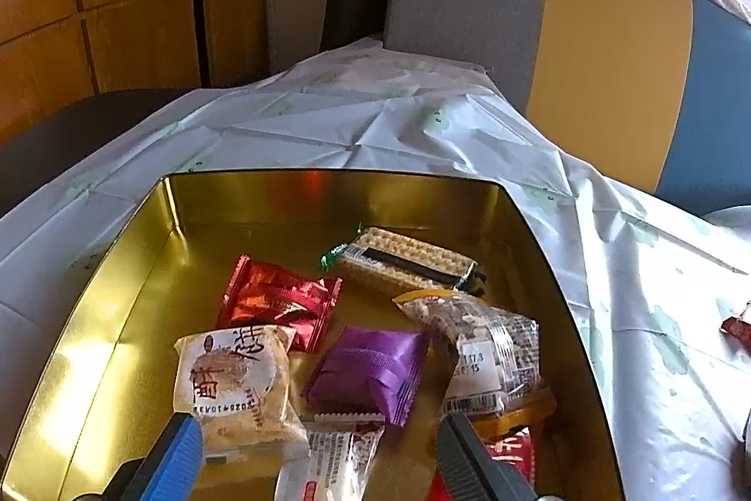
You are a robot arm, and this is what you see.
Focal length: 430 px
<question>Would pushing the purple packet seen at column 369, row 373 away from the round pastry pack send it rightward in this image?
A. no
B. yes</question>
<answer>B.</answer>
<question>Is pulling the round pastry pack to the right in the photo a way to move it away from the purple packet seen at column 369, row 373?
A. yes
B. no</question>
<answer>B.</answer>
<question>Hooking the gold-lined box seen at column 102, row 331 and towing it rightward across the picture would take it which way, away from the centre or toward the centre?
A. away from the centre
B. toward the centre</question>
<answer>B.</answer>
